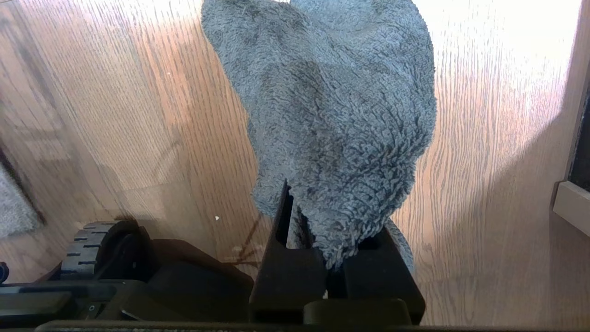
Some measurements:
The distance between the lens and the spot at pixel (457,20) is 40.1 centimeters.
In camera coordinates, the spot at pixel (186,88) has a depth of 43.8 centimeters.
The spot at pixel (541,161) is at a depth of 48.9 centimeters.
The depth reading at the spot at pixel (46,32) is 40.4 centimeters.
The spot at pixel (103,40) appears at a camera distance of 40.9 centimeters.
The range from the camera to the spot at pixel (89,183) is 49.9 centimeters.
